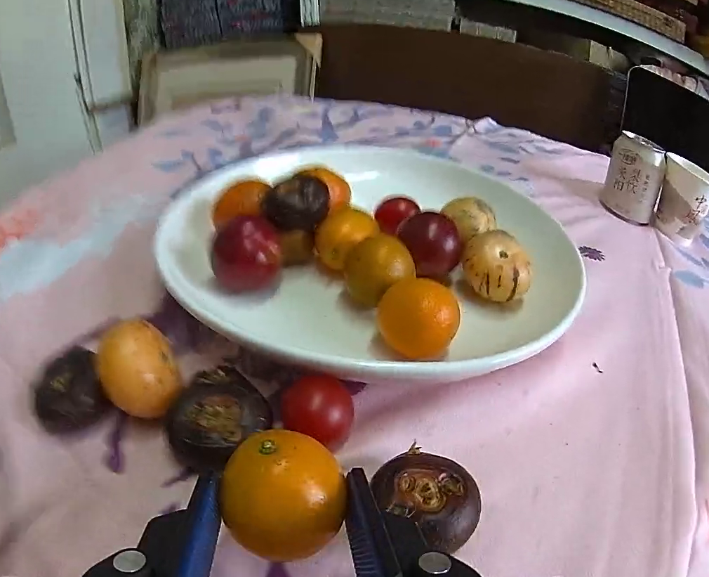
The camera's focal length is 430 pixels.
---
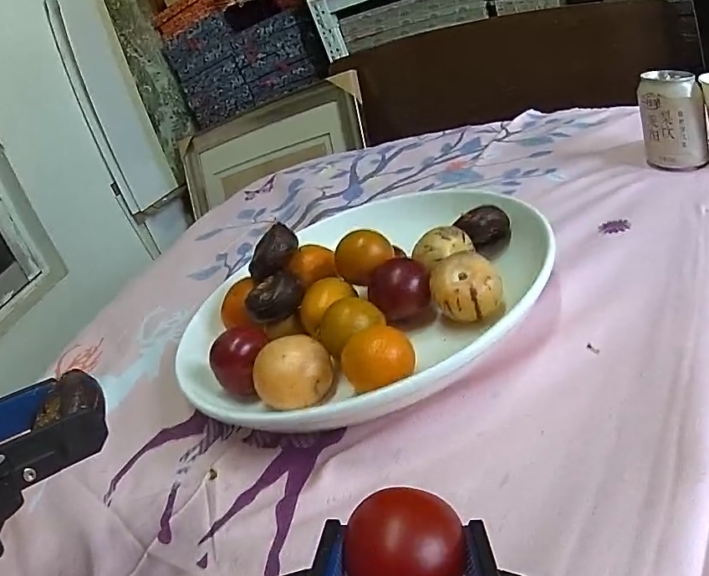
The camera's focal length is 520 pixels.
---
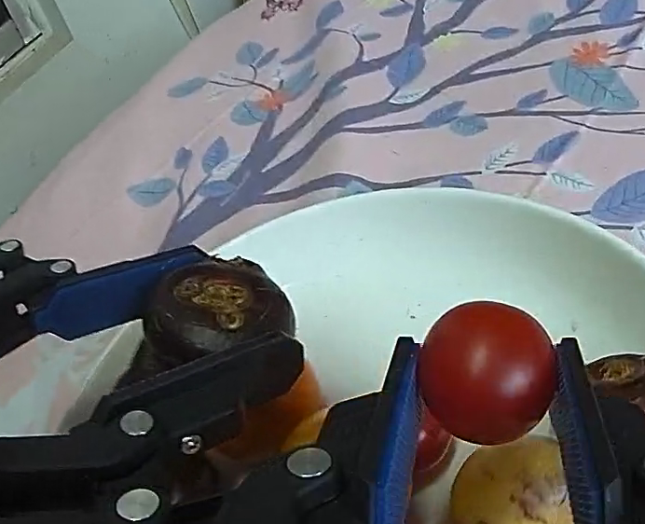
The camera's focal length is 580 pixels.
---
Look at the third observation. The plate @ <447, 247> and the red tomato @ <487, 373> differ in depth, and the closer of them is the red tomato.
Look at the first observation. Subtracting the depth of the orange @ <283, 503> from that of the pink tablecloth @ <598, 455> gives 2.9 in.
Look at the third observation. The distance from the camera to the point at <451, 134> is 12.1 in.
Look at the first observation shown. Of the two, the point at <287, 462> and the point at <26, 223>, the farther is the point at <26, 223>.
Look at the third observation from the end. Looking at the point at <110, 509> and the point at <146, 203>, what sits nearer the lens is the point at <110, 509>.
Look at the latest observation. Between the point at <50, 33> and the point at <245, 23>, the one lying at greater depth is the point at <50, 33>.
